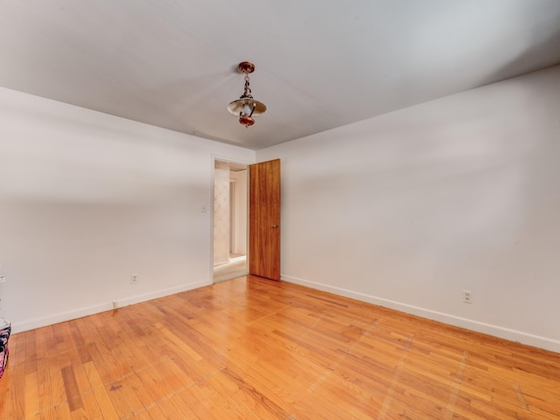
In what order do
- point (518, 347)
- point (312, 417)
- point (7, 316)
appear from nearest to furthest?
point (312, 417) → point (518, 347) → point (7, 316)

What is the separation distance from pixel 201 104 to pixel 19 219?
2111 mm

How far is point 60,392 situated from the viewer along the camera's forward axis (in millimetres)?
1629

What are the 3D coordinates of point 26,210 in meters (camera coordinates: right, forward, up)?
(-2.50, 2.49, 0.00)

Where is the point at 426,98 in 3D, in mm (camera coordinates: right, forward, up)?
(1566, 2543, 1191)

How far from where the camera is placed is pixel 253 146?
173 inches

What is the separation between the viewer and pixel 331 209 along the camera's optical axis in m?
3.48

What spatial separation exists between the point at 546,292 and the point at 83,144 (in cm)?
474

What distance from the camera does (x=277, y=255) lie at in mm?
4117

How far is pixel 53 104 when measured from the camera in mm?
2633

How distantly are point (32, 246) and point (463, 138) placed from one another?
14.6ft

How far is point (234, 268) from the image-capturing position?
5041 millimetres

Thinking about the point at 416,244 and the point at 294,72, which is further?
the point at 416,244

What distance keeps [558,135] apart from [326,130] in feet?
7.71

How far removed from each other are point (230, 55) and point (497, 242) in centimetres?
283

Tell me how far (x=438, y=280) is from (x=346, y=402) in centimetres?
170

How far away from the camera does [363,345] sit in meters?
2.10

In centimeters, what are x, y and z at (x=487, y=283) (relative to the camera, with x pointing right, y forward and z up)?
(196, 223, -69)

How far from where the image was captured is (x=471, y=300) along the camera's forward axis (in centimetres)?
231

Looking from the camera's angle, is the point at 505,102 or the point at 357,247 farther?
the point at 357,247

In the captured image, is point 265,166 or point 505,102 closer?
point 505,102

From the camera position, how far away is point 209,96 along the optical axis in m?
2.50

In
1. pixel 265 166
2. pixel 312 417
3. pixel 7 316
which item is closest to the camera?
pixel 312 417
